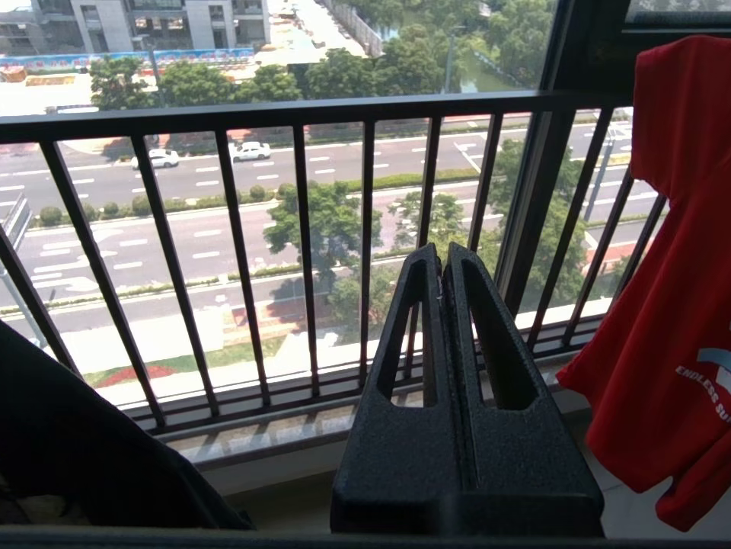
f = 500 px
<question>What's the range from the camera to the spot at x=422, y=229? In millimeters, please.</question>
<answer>1066</answer>
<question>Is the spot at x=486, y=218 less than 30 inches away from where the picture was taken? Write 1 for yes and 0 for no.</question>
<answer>0</answer>
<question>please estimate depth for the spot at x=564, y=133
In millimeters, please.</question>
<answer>969</answer>
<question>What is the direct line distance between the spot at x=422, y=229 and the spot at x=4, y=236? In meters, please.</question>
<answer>0.750</answer>
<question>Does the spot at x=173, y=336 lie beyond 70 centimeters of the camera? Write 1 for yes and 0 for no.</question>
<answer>1</answer>
